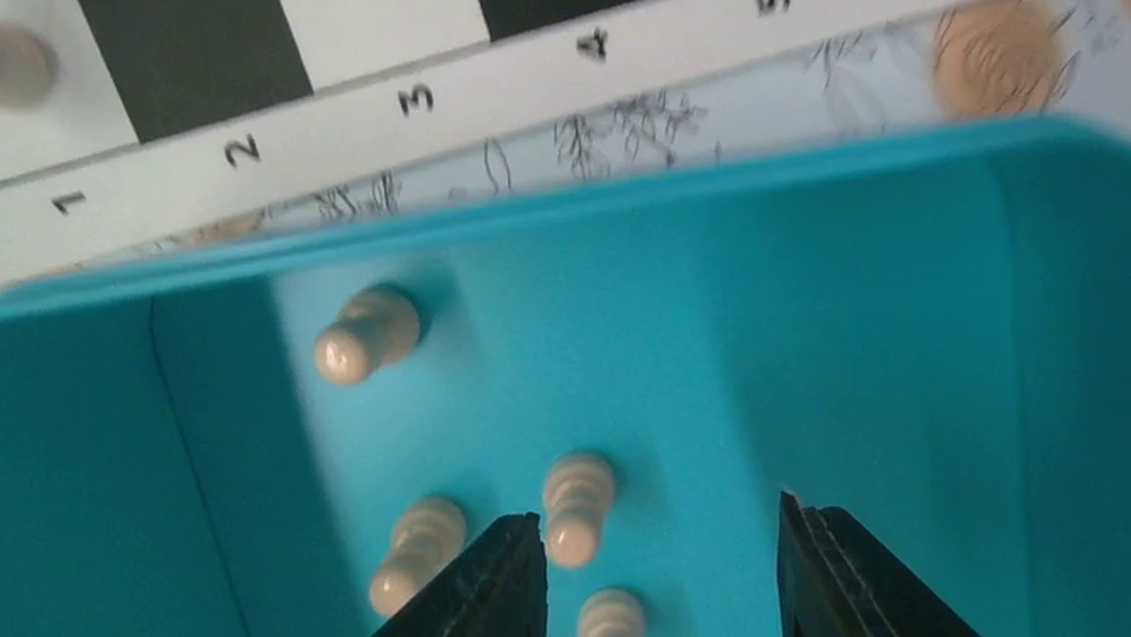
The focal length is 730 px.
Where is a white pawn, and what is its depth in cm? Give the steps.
Pixel: (429, 534)
Opposite edges: (369, 596), (457, 507)
Span in pixels = √((457 − 369)² + (596 − 507)²) = 125 px
Real span ≈ 2.7 cm
Depth = focal length × real span ÷ span in pixels = 730 × 2.7 ÷ 125 = 15.8 cm
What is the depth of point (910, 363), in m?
0.161
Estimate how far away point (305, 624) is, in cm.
16.8
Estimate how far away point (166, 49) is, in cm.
14.1
